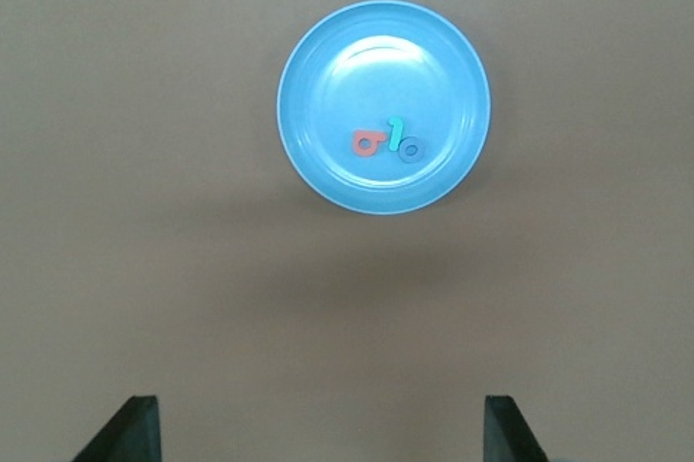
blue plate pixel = 383,66
